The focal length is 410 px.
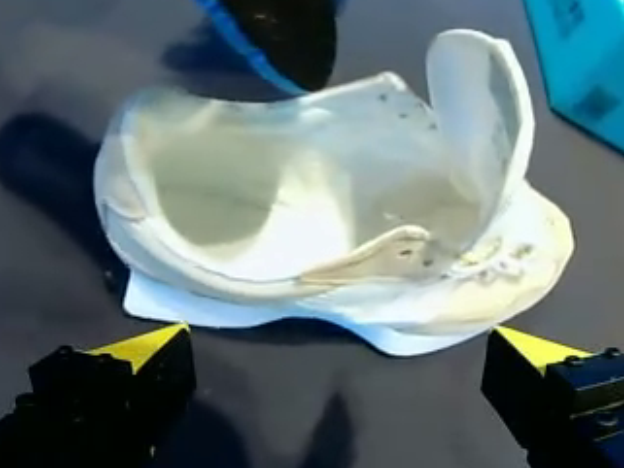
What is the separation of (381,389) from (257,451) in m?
0.08

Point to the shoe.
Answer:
(333, 212)

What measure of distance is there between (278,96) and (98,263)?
173mm

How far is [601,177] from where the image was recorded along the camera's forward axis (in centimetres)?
36.2

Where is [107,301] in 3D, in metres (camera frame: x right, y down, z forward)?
(-0.115, 0.041, 0.210)

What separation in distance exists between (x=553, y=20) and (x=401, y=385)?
46.5cm

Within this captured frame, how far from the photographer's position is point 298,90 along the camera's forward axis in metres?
0.11

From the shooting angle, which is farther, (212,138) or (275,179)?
(275,179)

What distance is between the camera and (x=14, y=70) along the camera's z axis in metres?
0.24

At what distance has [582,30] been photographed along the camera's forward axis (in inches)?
13.29

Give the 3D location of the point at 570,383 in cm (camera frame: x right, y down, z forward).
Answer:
(4.8, 3.0, 6.4)

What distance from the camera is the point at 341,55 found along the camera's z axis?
32.5cm

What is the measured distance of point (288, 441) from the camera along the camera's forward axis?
8.11 inches

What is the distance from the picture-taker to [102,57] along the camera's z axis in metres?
0.27

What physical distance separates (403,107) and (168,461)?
21.4 cm

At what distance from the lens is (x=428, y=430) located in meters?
0.23

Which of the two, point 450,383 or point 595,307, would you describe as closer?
point 450,383

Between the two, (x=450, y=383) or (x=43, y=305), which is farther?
(x=450, y=383)
